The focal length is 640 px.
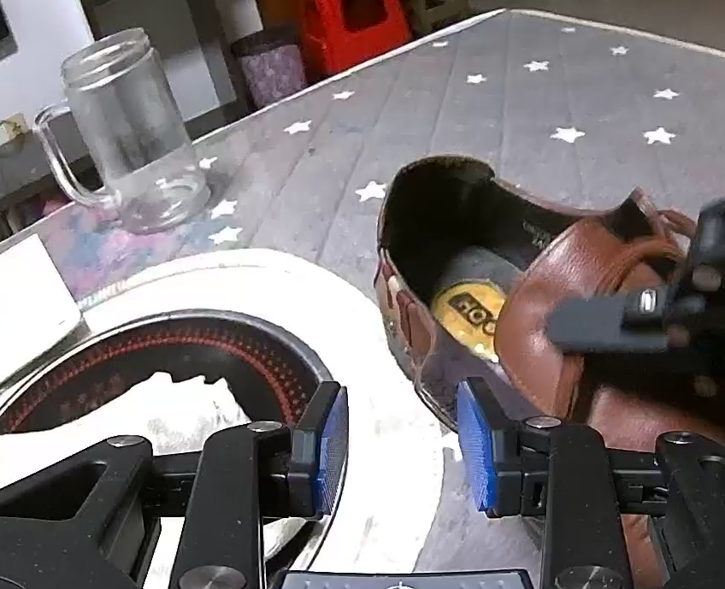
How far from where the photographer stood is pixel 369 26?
207.3 centimetres

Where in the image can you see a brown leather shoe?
[549, 289]

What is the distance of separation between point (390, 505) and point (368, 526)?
0.012m

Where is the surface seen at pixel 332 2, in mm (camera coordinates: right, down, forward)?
(-112, -973, 1968)

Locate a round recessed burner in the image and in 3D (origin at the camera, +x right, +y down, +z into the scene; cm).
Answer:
[199, 368], at (-8.3, 3.8, 31.5)

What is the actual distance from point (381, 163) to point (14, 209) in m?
1.548

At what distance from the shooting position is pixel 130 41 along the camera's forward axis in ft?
1.276

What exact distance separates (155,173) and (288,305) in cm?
15.8

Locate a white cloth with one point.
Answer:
(148, 427)

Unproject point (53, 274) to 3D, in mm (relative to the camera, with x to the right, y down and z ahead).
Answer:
(-221, -11, 416)

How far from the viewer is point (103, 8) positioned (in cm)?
170.0

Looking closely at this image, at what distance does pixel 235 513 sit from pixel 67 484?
0.027m

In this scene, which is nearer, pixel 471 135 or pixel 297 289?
pixel 297 289

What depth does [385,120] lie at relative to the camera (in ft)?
1.586

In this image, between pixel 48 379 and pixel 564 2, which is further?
pixel 564 2

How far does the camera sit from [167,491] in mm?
91

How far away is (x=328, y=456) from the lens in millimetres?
103

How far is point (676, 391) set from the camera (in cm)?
15.0

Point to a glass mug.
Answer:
(131, 137)

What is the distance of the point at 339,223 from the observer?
1.257 ft
